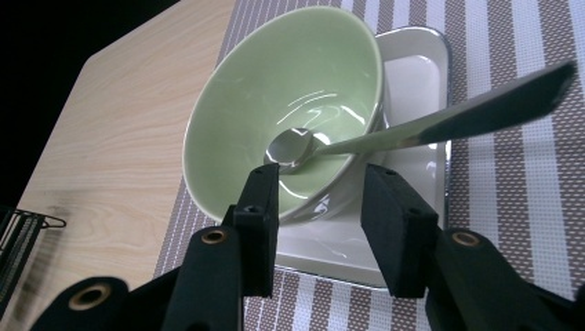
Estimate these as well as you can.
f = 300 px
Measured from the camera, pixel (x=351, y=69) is 166 millimeters away.
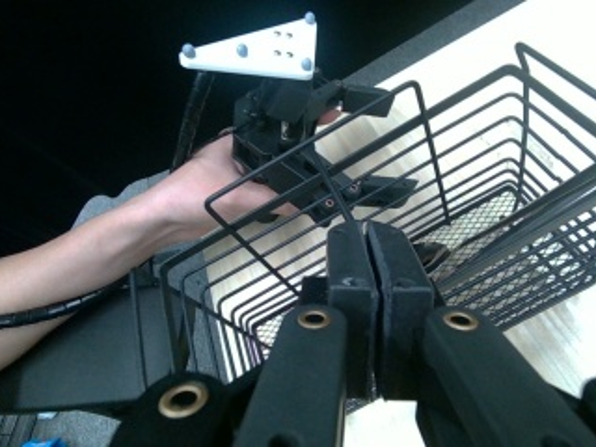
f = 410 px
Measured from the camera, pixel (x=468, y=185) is 306 millimeters away.
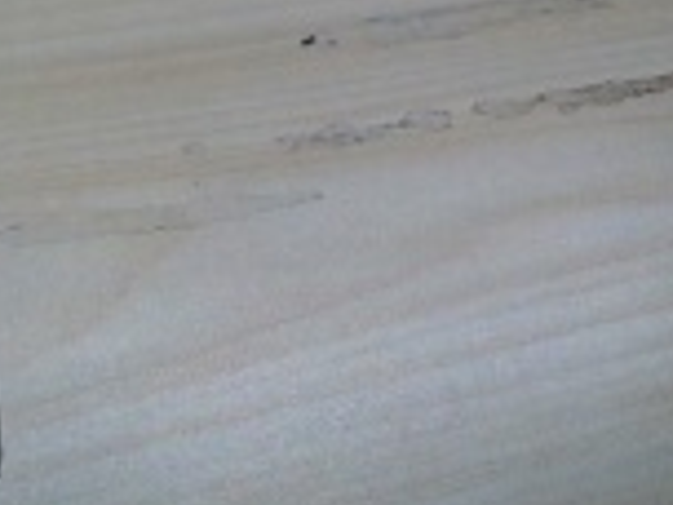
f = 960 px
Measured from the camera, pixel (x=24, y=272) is 146 millimeters away.
